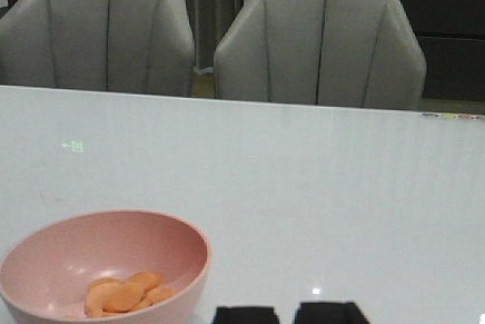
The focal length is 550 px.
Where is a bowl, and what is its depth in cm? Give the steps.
Pixel: (46, 274)
Edge pixels: (6, 305), (208, 264)
Size in the image = √((208 - 6)² + (305 - 264)²) = 206 px
Real size ≈ 12.5 cm
Depth = focal length · real size / size in the image = 550 · 12.5 / 206 = 33.4 cm
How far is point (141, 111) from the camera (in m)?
0.84
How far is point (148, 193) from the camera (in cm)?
58.5
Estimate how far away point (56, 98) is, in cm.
87.8
